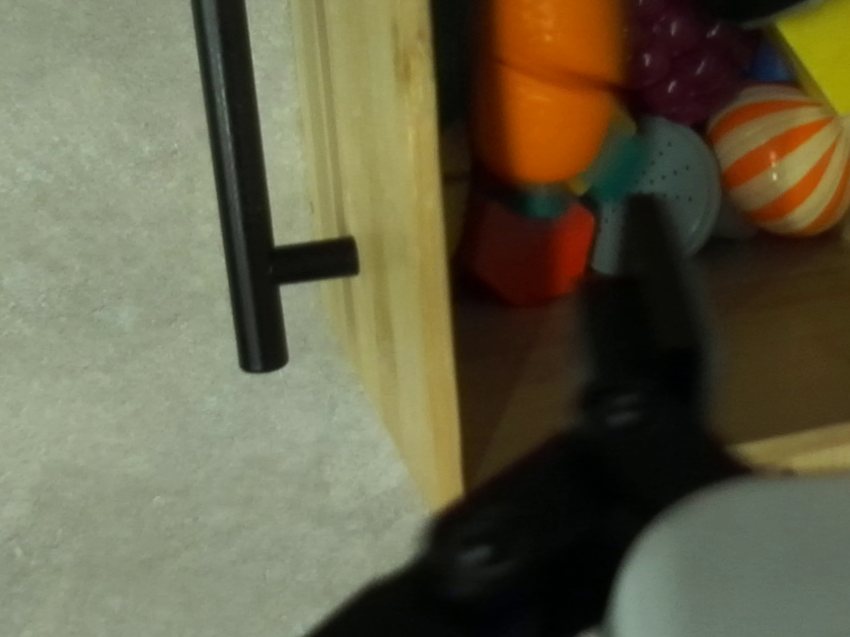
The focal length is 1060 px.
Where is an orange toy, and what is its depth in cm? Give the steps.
Location: (550, 74)
Opposite edges: (488, 29), (622, 47)
Span in pixels = sqrt((622 - 488)^2 + (47 - 29)^2) = 135 px
Real span ≈ 3.4 cm
Depth = focal length * real span / span in pixels = 1060 * 3.4 / 135 = 26.7 cm
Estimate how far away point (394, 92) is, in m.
0.197
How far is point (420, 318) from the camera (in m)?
0.208
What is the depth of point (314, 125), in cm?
29.9
